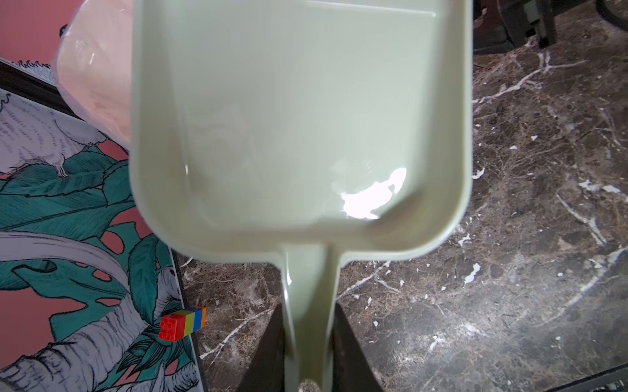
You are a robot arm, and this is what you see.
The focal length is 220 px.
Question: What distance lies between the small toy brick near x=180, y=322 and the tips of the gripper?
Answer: 0.380 meters.

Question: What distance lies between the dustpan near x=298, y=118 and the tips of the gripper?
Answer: 0.078 meters.

